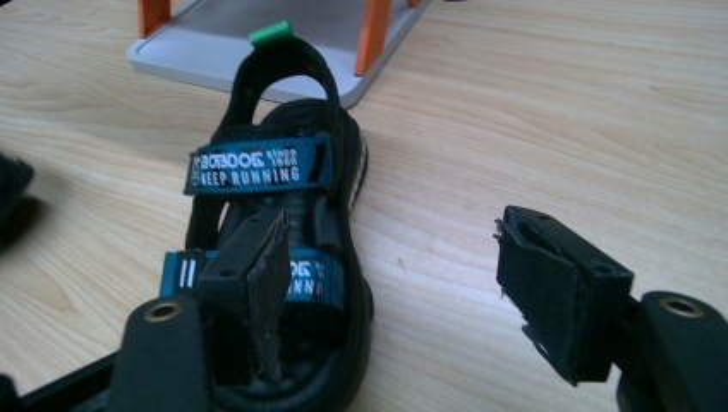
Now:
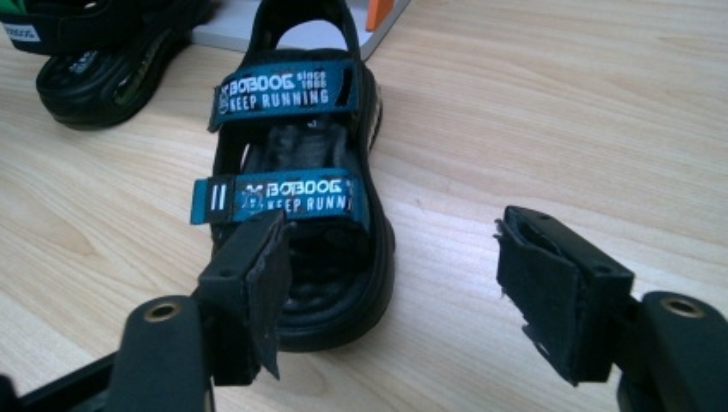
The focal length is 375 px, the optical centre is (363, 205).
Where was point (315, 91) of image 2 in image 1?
[285, 169]
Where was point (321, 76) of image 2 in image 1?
[292, 154]
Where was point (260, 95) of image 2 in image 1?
[229, 172]
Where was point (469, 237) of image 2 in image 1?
[451, 302]
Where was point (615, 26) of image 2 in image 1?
[606, 73]
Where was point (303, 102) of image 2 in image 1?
[273, 179]
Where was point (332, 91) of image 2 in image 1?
[303, 169]
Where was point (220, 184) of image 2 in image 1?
[189, 259]
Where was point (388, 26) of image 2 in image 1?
[378, 70]
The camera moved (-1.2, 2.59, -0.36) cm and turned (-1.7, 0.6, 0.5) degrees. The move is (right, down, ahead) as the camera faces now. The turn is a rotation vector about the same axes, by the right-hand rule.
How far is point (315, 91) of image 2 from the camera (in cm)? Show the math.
Same point in image 1: (285, 169)
Lens distortion: small
Corrected for the turn = (285, 169) rotated by (1.7, -0.6, -0.5) degrees = (280, 158)
Parallax in y = 158 - 91 = 67 px
Pixels from centre = 158 - 205 = -47 px
Depth = (focal length * move down - pixels from centre * move ahead) / parallax = (375 * 2.59 - (-47) * (-0.36)) / 67 = (971.25 - 16.92) / 67 = 954.33 / 67 = 14.2 cm
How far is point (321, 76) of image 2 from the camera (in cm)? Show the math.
Same point in image 1: (292, 154)
Lens distortion: small
Corrected for the turn = (292, 154) rotated by (1.7, -0.6, -0.5) degrees = (287, 143)
Parallax in y = 143 - 76 = 67 px
Pixels from centre = 143 - 205 = -62 px
Depth = (focal length * move down - pixels from centre * move ahead) / parallax = (375 * 2.59 - (-62) * (-0.36)) / 67 = (971.25 - 22.32) / 67 = 948.93 / 67 = 14.2 cm
